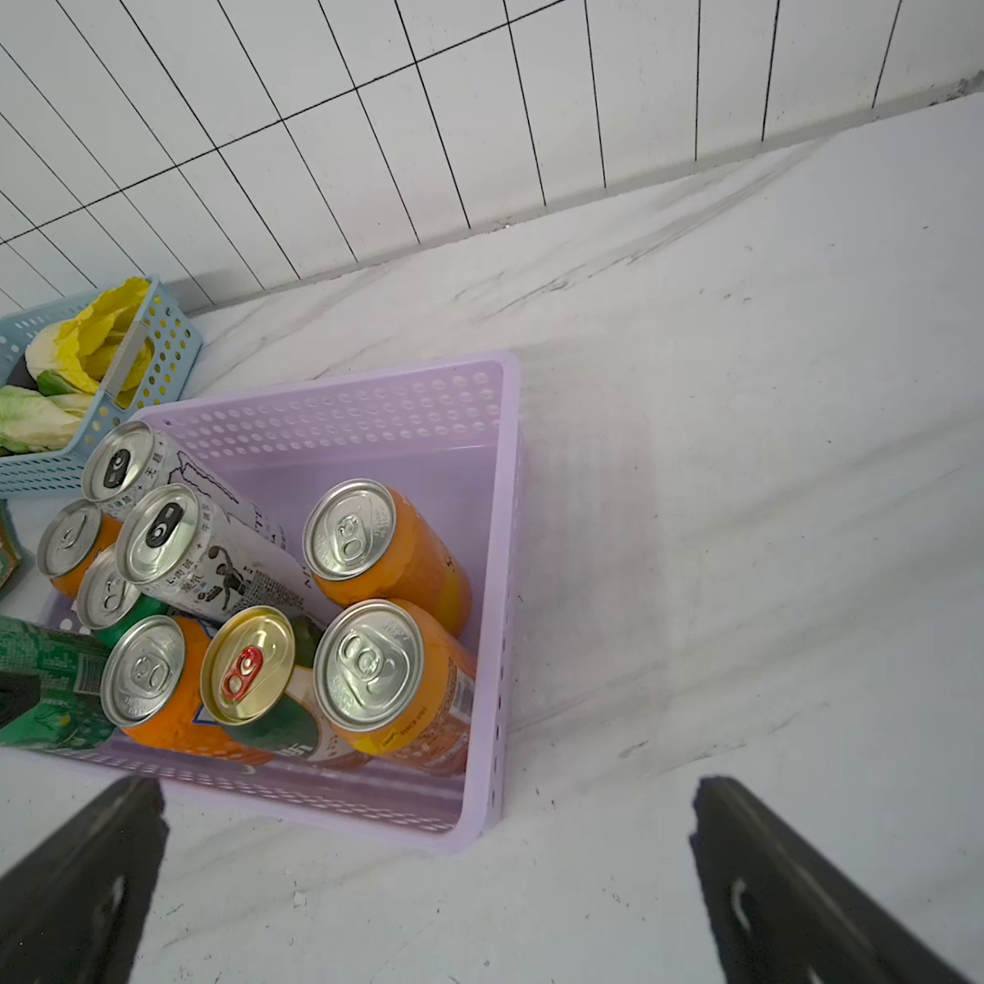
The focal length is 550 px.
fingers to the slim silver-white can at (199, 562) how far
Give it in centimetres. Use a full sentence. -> The gap between the jaw tips and the slim silver-white can at (199, 562) is about 22.1 cm.
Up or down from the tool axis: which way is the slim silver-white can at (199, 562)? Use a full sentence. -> For pointing at the slim silver-white can at (199, 562), the required vertical shift in the gripper frame is down.
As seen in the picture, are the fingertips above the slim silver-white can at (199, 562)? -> No.
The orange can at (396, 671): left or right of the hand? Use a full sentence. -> In the photo, the orange can at (396, 671) is found to the left of the gripper.
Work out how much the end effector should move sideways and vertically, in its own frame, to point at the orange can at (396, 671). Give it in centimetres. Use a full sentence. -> To line the gripper up with the orange can at (396, 671) in its own frame, it should move 1.5 cm to the left and 8.4 cm down.
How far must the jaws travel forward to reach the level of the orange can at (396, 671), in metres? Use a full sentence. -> The approach depth from the fingertips to the orange can at (396, 671) is about 0.119 m.
